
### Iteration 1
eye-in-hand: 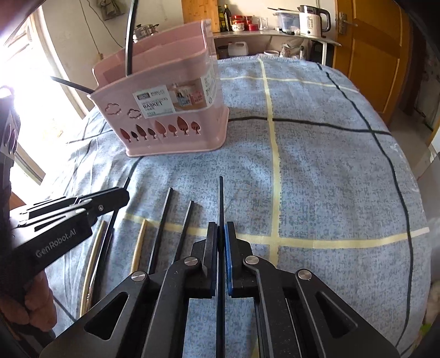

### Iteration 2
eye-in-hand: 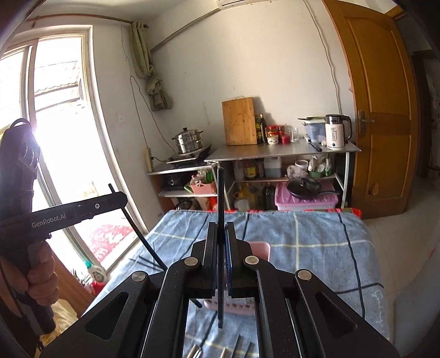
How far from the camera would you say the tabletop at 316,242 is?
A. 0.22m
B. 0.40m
B
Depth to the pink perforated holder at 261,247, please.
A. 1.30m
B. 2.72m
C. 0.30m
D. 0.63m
C
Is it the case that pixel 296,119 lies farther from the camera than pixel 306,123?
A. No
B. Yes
B
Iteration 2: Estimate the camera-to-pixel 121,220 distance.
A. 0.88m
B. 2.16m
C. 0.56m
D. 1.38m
B
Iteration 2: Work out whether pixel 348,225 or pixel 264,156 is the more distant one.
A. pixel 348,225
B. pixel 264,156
B
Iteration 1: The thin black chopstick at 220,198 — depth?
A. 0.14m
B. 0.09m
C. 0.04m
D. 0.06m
A
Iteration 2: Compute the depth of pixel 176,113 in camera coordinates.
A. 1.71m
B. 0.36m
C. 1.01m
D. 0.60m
A
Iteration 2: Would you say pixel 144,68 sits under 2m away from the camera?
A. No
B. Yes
B
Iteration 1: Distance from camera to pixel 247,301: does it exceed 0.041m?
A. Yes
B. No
A
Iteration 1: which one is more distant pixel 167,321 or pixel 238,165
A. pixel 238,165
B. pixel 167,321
A
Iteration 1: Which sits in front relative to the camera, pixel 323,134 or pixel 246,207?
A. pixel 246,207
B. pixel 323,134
A
